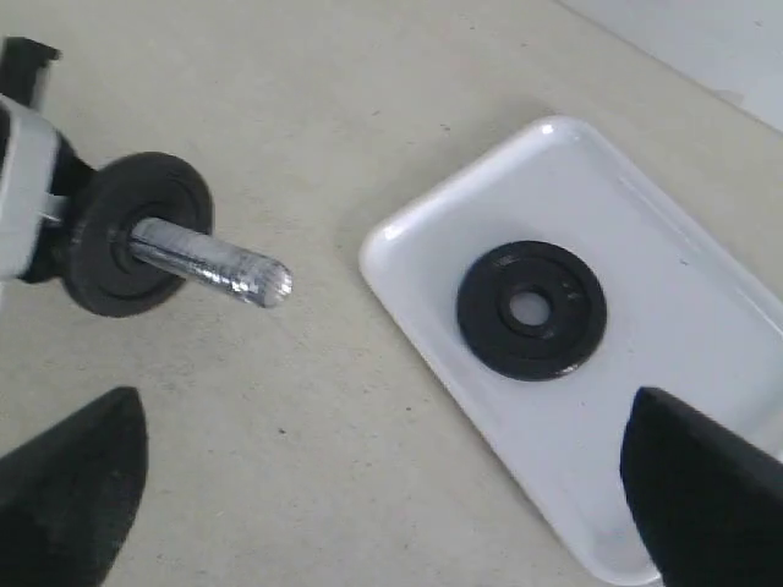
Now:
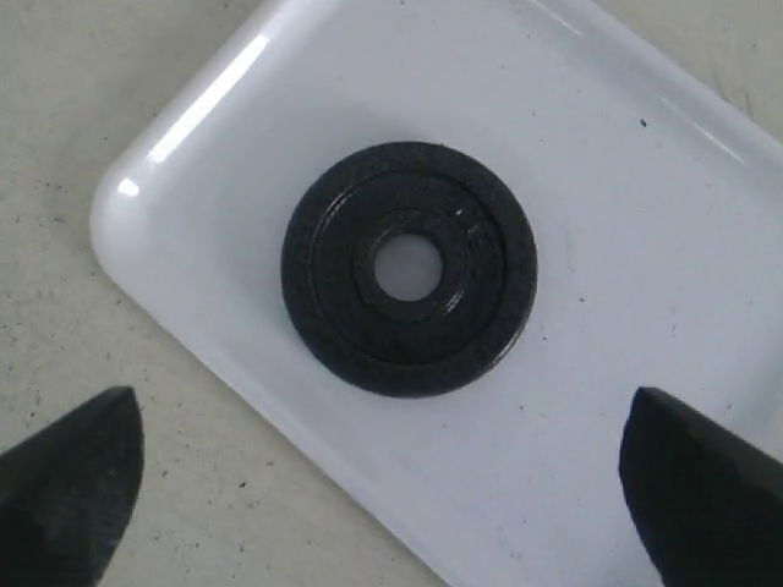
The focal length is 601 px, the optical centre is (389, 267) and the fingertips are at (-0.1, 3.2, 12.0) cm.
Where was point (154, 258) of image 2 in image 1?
[390, 275]
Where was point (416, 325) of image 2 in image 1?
[529, 338]
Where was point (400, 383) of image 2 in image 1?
[514, 366]
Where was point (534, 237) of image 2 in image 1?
[607, 307]
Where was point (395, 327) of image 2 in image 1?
[517, 336]
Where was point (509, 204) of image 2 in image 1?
[595, 286]
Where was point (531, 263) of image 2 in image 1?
[603, 321]
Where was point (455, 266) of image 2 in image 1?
[558, 313]
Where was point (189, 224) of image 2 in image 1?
[411, 262]
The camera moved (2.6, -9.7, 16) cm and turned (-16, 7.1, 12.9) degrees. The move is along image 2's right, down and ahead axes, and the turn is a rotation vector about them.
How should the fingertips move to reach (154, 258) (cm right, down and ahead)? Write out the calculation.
In image 1: (390, 275)
Lens distortion: small
With the camera's turn undone = (390, 275) rotated by (16, -7.1, -12.9) degrees = (296, 112)
Shift in y = 112 - 258 = -146 px
Pixels from centre = 112 - 267 = -155 px
Depth = (focal length * move down - pixels from centre * move ahead) / shift = (601 * (-9.7) - (-155) * 16) / (-146) = (-5829.7 - (-2480)) / (-146) = -3349.7 / (-146) = 22.9 cm
Right of the camera = (x - centre x) * depth / focal length = (154 - 389) * 22.9 / 601 = -9.0 cm
Down from the camera = (y - centre y) * depth / focal length = (258 - 267) * 22.9 / 601 = -0.3 cm
Offset = (right, down, depth) - fingertips = (-9.0, -0.3, 22.9) - (-0.1, 3.2, 12.0) = (-8.9, -3.5, 10.9) cm
Between the fingers? no
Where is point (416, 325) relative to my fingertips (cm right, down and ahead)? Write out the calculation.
In image 1: (529, 338)
Lens distortion: small
With the camera's turn undone = (529, 338) rotated by (16, -7.1, -12.9) degrees = (447, 146)
Shift in y = 146 - 325 = -179 px
Pixels from centre = 146 - 267 = -121 px
Depth = (focal length * move down - pixels from centre * move ahead) / shift = (601 * (-9.7) - (-121) * 16) / (-179) = (-5829.7 - (-1936)) / (-179) = -3893.7 / (-179) = 21.8 cm
Right of the camera = (x - centre x) * depth / focal length = (416 - 389) * 21.8 / 601 = 1.0 cm
Down from the camera = (y - centre y) * depth / focal length = (325 - 267) * 21.8 / 601 = 2.1 cm
Offset = (right, down, depth) - fingertips = (1.0, 2.1, 21.8) - (-0.1, 3.2, 12.0) = (1.1, -1.1, 9.8) cm
Between the fingers? no
